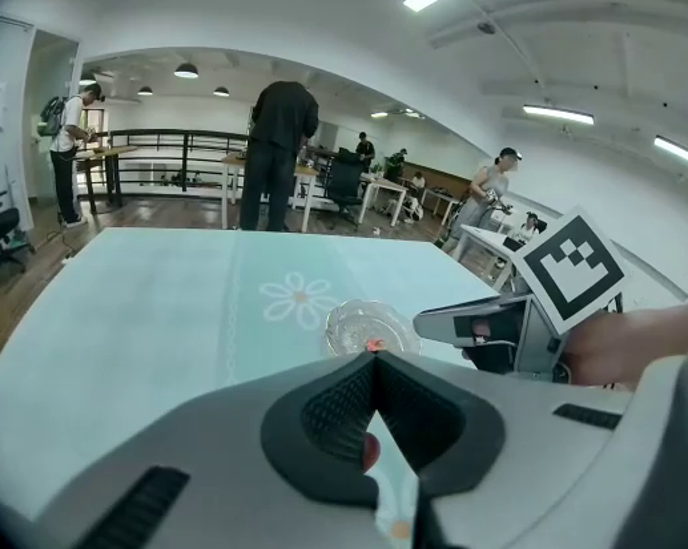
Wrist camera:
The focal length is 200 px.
- est. distance the plate seen at (349, 318) to the person seen at (277, 154): 1.64 m.
- est. distance pixel (402, 213) to pixel (221, 216): 3.42 m.
- est. distance pixel (462, 97) to pixel (515, 225): 2.94 m.
- est. distance pixel (450, 79) to pixel (322, 214): 3.54 m.
- the plate seen at (349, 318) camera range: 0.35 m.
- the person seen at (277, 154) range from camera: 1.47 m.
- farther object (pixel (462, 97) | pixel (515, 225)): Pixel (515, 225).
